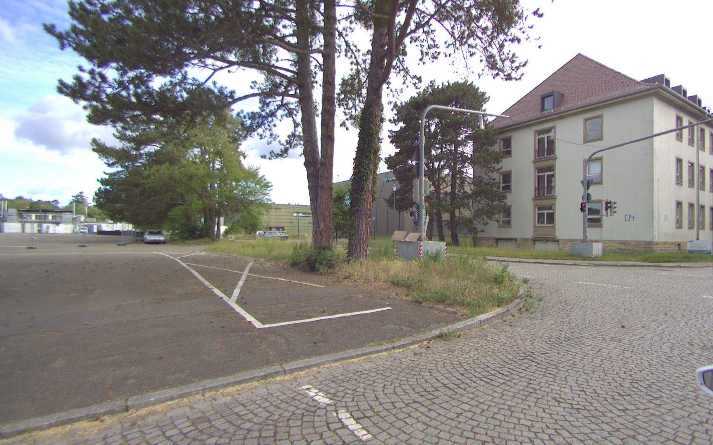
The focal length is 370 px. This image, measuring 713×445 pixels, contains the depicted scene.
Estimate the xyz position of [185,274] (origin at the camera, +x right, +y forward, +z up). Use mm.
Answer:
(-4802, 10087, -1298)

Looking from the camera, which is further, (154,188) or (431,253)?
(154,188)

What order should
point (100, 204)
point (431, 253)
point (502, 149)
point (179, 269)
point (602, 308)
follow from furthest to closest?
point (100, 204), point (502, 149), point (431, 253), point (179, 269), point (602, 308)

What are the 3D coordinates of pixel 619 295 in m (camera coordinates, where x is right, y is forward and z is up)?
(6.33, 8.88, -1.64)

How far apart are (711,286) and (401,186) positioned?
2736cm

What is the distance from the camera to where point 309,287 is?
28.2 ft

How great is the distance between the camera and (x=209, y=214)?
49092mm

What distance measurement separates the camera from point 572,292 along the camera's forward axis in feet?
30.2

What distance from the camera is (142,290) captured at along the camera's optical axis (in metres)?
7.88

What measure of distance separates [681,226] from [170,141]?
39.1m

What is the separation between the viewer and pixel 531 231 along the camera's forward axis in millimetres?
35237

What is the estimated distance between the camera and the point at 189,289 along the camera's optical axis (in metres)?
7.99

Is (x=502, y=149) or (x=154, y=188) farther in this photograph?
(x=154, y=188)

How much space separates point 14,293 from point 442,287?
8467 millimetres

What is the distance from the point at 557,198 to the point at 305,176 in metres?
28.7

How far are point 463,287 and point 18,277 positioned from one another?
10.4m

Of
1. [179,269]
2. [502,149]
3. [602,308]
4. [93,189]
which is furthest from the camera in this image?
[93,189]

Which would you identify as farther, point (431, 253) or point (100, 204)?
point (100, 204)

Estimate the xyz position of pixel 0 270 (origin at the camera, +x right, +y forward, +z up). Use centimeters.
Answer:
(-942, 960, -116)

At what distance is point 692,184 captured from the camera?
33.0m

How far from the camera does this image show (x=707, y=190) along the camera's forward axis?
35.4 m

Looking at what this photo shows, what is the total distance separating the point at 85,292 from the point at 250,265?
506cm

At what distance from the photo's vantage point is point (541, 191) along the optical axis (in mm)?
36699
